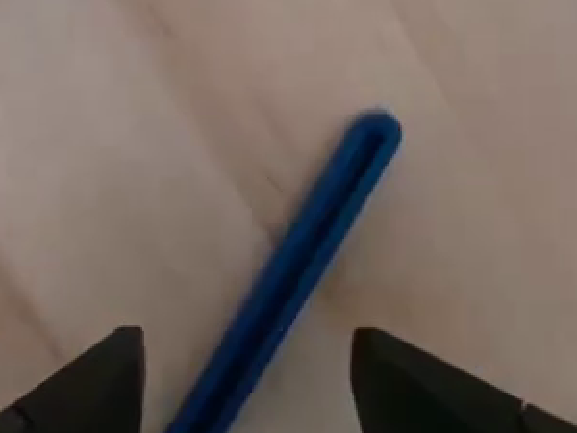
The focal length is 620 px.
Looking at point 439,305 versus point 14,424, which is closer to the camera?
point 14,424

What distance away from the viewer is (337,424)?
0.414ft

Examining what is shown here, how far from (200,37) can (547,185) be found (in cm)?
7.7

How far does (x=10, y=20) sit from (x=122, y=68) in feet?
0.08

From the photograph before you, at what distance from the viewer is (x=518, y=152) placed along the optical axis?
0.14 m

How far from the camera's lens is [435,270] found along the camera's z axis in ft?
0.43

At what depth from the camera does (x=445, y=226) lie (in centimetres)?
13.2

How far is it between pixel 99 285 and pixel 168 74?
43 mm

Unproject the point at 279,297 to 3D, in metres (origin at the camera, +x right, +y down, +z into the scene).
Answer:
(-0.002, 0.016, 0.123)

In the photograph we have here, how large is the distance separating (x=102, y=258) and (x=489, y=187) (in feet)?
0.26

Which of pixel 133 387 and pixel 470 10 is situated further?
pixel 470 10

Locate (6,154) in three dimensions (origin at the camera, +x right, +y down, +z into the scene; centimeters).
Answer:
(-5.4, -1.2, 11.4)

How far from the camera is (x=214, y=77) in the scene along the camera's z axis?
0.403 ft

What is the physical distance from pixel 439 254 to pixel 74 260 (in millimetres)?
73

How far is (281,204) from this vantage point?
125 millimetres

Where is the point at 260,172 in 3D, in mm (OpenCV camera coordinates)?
(-6, -9, 124)

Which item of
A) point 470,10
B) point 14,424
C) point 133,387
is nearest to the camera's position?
point 14,424

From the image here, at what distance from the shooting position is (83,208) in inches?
4.59

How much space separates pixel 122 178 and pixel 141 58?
0.02m

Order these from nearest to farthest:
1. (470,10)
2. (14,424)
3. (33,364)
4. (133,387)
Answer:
(14,424) → (133,387) → (33,364) → (470,10)

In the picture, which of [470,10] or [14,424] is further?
[470,10]

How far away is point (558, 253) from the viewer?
0.14 metres

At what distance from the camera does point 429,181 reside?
0.13 m
